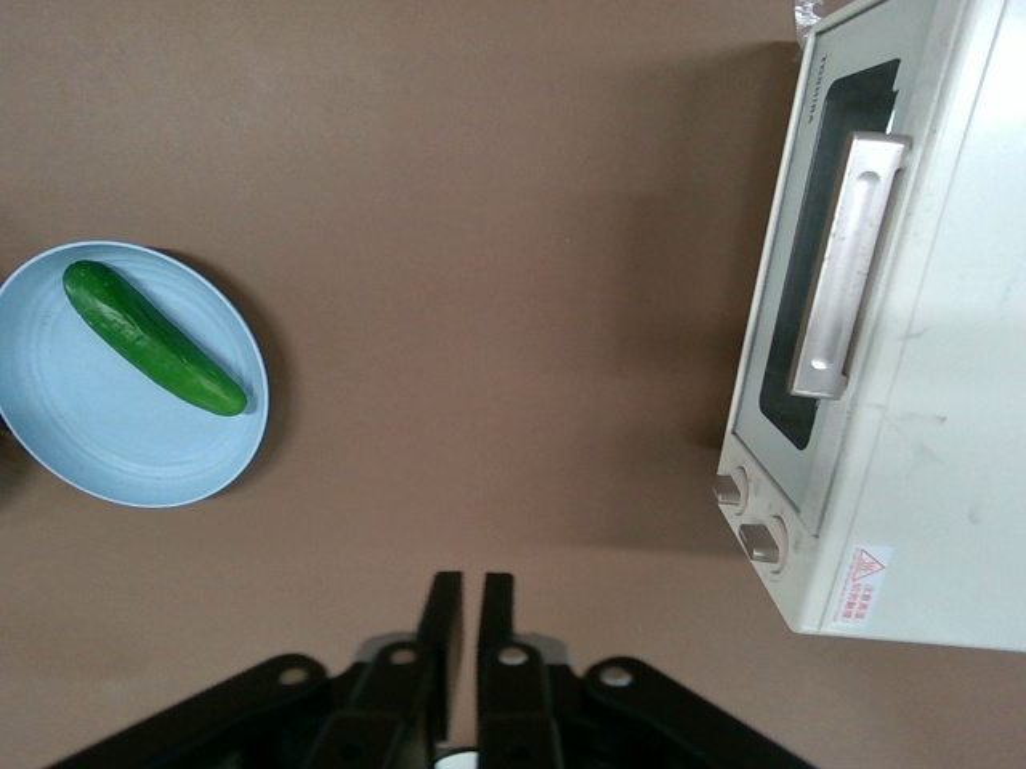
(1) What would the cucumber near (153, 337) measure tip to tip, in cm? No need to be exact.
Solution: From one end to the other, the cucumber near (153, 337) is roughly 16 centimetres.
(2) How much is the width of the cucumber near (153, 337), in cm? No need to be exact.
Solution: The estimated width of the cucumber near (153, 337) is 4 centimetres.
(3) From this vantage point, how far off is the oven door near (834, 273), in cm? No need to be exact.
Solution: The oven door near (834, 273) sits 31 centimetres from the camera.
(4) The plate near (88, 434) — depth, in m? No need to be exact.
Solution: Seen from the camera, the plate near (88, 434) lies at a depth of 0.52 metres.
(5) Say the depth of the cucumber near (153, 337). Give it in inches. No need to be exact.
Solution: Measured from the camera, the cucumber near (153, 337) is 18 inches away.
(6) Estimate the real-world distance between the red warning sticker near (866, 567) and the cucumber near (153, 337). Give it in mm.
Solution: As the crow flies, the red warning sticker near (866, 567) to the cucumber near (153, 337) is 511 millimetres.
